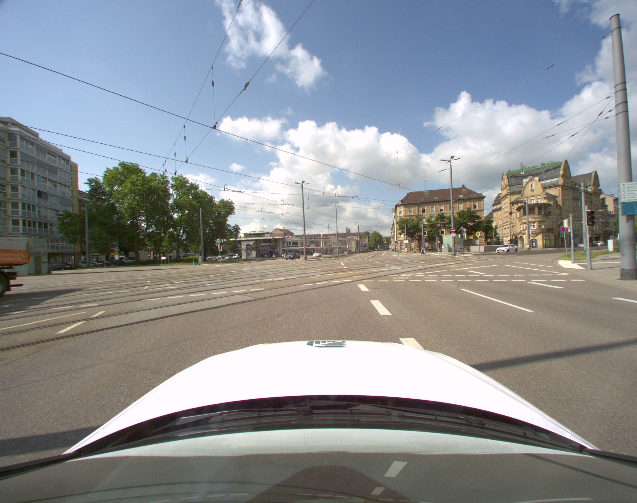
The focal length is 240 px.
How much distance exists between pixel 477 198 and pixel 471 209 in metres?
10.0

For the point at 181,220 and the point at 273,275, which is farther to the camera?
the point at 181,220

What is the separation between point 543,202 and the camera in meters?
68.8

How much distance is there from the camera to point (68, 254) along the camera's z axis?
4984 centimetres

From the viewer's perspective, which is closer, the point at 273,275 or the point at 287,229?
the point at 273,275

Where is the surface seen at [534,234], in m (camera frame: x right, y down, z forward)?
(58.37, -4.15, 65.80)

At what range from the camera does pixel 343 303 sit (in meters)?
6.55

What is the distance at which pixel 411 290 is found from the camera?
328 inches

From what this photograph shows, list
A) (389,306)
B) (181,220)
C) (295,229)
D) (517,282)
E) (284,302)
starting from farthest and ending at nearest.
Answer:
1. (181,220)
2. (295,229)
3. (517,282)
4. (284,302)
5. (389,306)

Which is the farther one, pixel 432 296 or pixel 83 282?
pixel 83 282

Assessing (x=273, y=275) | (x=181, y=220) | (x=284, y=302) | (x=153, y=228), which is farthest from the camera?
(x=181, y=220)

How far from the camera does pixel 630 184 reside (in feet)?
30.4

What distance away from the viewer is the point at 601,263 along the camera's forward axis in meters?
15.0

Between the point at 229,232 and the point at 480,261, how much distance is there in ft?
193

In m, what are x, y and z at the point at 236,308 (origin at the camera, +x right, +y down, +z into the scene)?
(-2.27, 1.52, 6.23)

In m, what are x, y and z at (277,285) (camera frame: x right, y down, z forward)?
(-1.98, 1.52, 10.46)

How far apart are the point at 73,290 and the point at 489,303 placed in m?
17.6

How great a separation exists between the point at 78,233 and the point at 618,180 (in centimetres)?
6230

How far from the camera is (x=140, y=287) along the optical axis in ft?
39.4

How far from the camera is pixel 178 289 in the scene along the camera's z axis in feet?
34.5

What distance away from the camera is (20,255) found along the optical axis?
11364 mm

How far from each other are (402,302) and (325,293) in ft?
8.39

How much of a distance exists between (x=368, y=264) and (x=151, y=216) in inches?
1715
